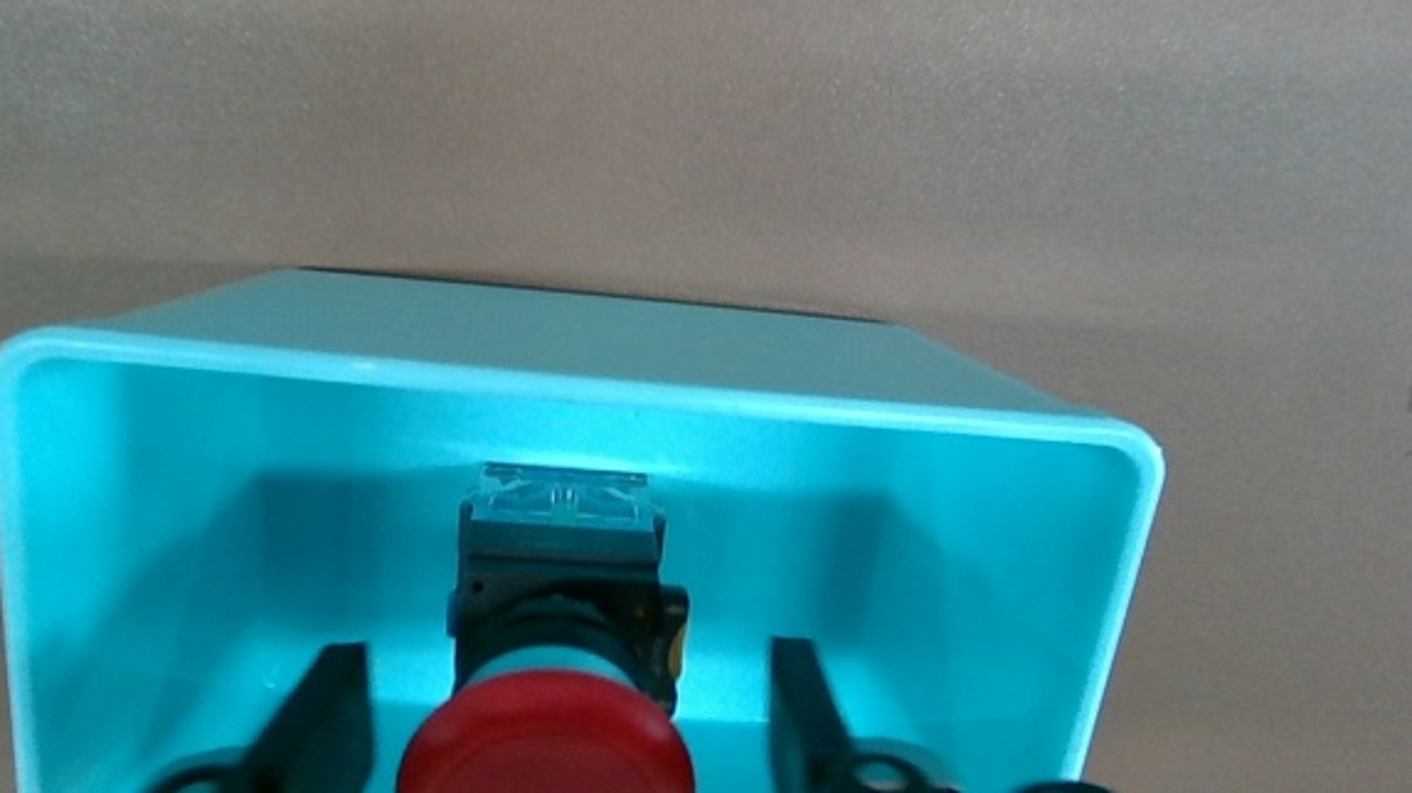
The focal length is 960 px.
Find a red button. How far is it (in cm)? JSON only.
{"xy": [545, 776], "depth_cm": 11.5}
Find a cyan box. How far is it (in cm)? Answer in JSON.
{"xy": [575, 400], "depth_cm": 11.7}
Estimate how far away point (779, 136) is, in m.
0.178
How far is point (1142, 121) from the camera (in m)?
0.181
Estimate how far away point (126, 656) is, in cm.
14.5
